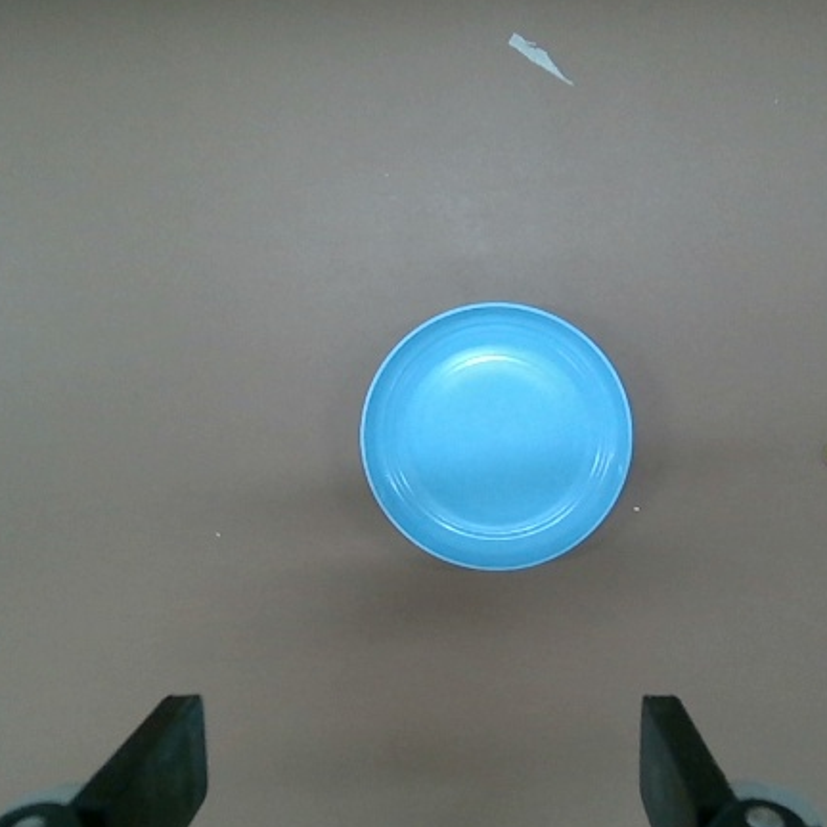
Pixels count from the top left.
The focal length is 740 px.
the blue plate at (x=496, y=412) width: 19.8 centimetres
depth reading for the blue plate at (x=496, y=412): 55.9 centimetres
